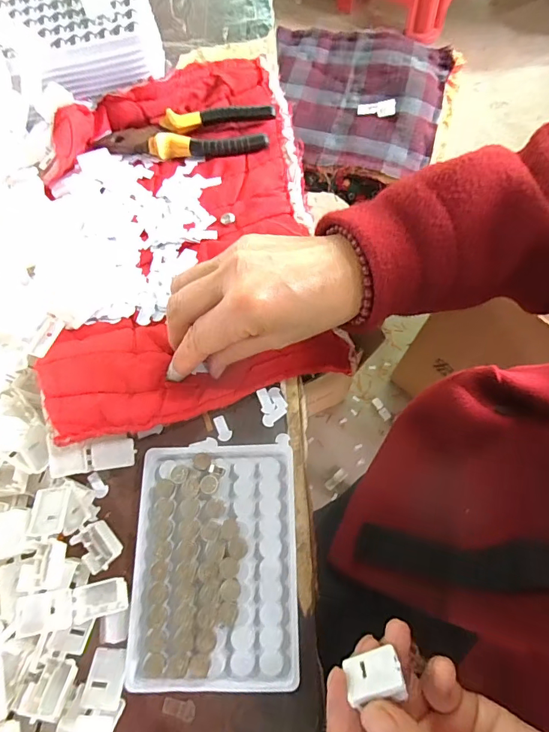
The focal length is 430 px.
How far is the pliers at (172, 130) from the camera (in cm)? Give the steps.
Edge pixels: (94, 145), (267, 135)
Physical size parallel to the image plane ≈ 14.4 cm
Size in the image = √((267 − 94)² + (145 − 135)²) = 173 px
Depth = focal length × physical size / size in the image = 430 × 14.4 / 173 = 35.8 cm
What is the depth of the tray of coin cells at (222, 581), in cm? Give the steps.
Edge pixels: (205, 444), (205, 692)
Physical size parallel to the image plane ≈ 14.6 cm
Size in the image = 692 − 444 = 248 px
Depth = focal length × physical size / size in the image = 430 × 14.6 / 248 = 25.3 cm
